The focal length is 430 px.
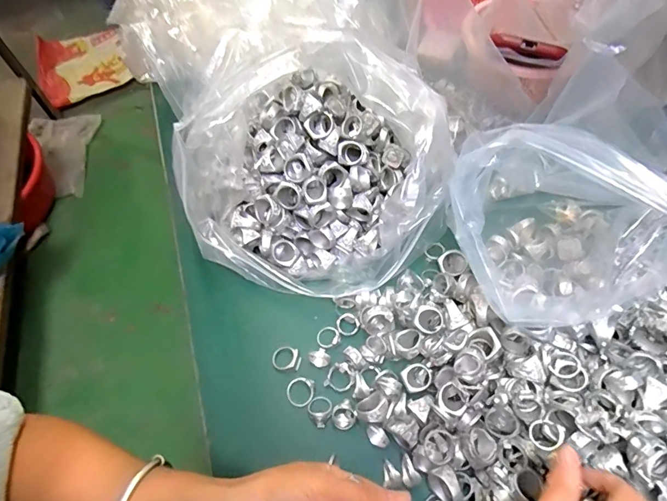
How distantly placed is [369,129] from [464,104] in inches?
6.56

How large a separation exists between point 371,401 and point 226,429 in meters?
0.13

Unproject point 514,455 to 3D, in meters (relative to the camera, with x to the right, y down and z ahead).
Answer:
(0.137, 0.155, 0.323)

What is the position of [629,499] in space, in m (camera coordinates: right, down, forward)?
(0.167, 0.140, 0.240)

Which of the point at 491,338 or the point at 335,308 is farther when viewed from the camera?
the point at 335,308

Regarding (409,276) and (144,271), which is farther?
(144,271)

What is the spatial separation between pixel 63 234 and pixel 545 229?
1347mm

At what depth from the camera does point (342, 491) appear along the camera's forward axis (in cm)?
25.2

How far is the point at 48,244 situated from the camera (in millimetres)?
1278

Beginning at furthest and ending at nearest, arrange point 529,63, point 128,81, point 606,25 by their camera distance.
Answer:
point 128,81 > point 529,63 > point 606,25

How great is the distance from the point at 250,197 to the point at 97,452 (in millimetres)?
250

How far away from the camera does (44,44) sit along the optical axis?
1.52 meters

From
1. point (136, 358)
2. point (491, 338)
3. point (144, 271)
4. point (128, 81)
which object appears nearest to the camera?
point (491, 338)

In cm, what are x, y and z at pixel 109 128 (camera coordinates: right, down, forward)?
(-76.7, -41.8, 145.4)

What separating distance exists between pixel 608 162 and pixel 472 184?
8.8 cm

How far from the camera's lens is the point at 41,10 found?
1.88 meters

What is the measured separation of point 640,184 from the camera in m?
0.27

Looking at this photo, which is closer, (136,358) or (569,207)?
(569,207)

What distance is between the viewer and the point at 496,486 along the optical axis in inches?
12.44

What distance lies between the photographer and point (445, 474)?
0.32 meters

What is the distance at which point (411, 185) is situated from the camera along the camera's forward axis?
1.184ft

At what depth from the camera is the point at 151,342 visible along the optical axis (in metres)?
1.17

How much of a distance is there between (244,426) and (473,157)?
0.29 metres
